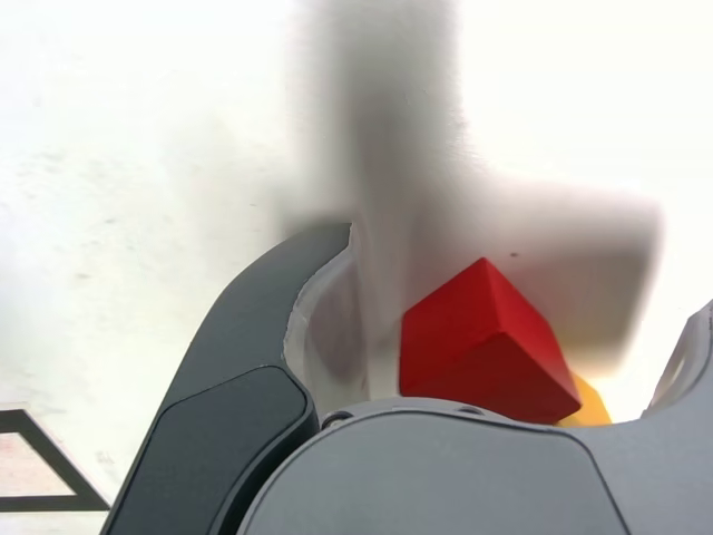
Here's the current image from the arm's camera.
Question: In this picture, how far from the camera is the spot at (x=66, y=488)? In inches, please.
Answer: About 10.8 inches.

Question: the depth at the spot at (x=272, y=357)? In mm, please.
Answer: About 79 millimetres.

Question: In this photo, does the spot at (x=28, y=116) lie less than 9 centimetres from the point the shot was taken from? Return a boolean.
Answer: False

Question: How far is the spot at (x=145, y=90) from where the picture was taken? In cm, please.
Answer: About 13.6 centimetres.

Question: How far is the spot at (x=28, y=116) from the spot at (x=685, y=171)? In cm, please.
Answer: About 21.0 centimetres.

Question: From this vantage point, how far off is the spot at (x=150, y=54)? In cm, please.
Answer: About 13.0 centimetres.

